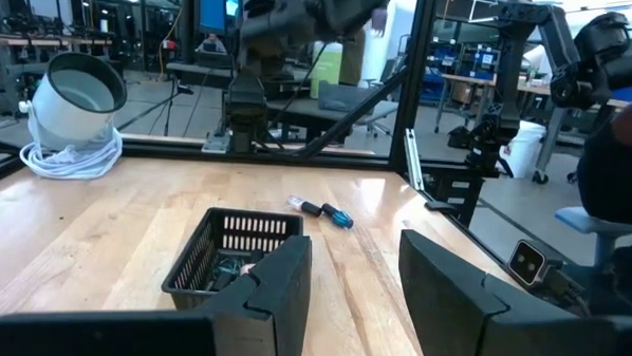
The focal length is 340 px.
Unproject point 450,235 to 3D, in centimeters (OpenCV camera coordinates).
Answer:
(21.4, 9.1, 53.8)

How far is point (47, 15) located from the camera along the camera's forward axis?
12.027ft

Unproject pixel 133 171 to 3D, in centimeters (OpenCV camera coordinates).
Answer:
(-33.4, -1.1, 62.9)

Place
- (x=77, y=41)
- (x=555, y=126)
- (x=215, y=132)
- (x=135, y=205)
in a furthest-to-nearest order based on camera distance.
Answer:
(x=77, y=41), (x=555, y=126), (x=215, y=132), (x=135, y=205)

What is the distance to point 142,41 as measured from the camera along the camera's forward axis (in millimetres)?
4061

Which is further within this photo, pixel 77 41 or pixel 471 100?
pixel 471 100

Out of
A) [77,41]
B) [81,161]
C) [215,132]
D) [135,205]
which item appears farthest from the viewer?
[77,41]

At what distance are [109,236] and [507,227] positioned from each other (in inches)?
103.71

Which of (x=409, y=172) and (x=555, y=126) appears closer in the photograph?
(x=409, y=172)

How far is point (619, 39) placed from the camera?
53.0cm

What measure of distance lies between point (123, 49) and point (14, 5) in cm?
98.4

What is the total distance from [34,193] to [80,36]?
14.163 feet

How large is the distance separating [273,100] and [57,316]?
1186 mm

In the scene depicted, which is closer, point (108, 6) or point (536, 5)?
point (536, 5)

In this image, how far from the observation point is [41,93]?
0.517 metres

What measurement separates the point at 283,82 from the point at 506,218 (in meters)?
2.157

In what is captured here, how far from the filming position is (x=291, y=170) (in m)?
0.737

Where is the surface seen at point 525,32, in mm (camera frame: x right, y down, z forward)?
(431, -300, 693)

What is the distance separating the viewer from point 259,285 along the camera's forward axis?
0.224 ft

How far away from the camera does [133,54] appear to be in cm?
409.2

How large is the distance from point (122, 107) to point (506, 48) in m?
0.779

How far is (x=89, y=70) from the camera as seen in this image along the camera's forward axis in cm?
58.3

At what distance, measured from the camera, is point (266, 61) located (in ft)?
1.702
